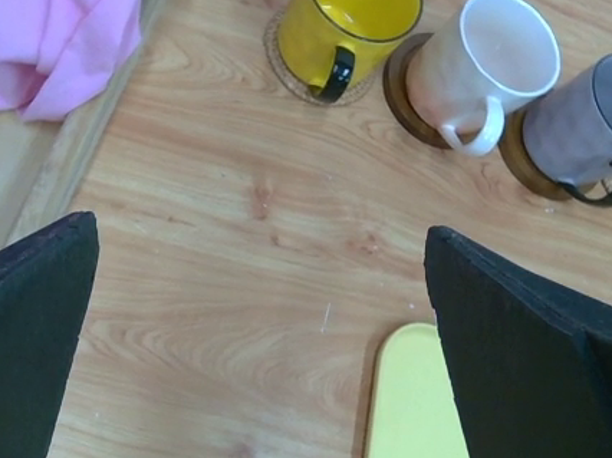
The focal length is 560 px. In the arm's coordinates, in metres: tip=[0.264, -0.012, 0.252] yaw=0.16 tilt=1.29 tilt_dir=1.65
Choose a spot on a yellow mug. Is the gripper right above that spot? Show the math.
Yellow mug: at (357, 2)
Spot straight below the gripper: (156, 333)
Gap right in the image ~ 0.131 m
Gap up in the image ~ 0.262 m
Image right, in the arm's axes = (cos(yaw), sin(yaw)) = (cos(0.16), sin(0.16)) = (0.987, 0.159)
Image up, in the arm's axes = (-sin(yaw), cos(yaw)) = (-0.159, 0.987)
Move = gap right * image right + gap up * image up = 0.131 * (0.987, 0.159) + 0.262 * (-0.159, 0.987) = (0.088, 0.279) m
New position = tip + move = (0.264, -0.012) + (0.088, 0.279) = (0.352, 0.267) m
Length of the move = sqrt(0.088**2 + 0.279**2) = 0.293 m
Lined up (within 0.02 m)? 0.293 >= 0.02, so no
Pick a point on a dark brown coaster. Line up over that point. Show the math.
Dark brown coaster: at (516, 158)
Spot straight below the gripper: (156, 333)
Gap right in the image ~ 0.293 m
Gap up in the image ~ 0.161 m
Image right, in the arm's axes = (cos(yaw), sin(yaw)) = (cos(0.16), sin(0.16)) = (0.987, 0.159)
Image up, in the arm's axes = (-sin(yaw), cos(yaw)) = (-0.159, 0.987)
Move = gap right * image right + gap up * image up = 0.293 * (0.987, 0.159) + 0.161 * (-0.159, 0.987) = (0.264, 0.205) m
New position = tip + move = (0.264, -0.012) + (0.264, 0.205) = (0.528, 0.193) m
Length of the move = sqrt(0.264**2 + 0.205**2) = 0.334 m
Lined up before moving (within 0.02 m)? 0.334 >= 0.02, so no
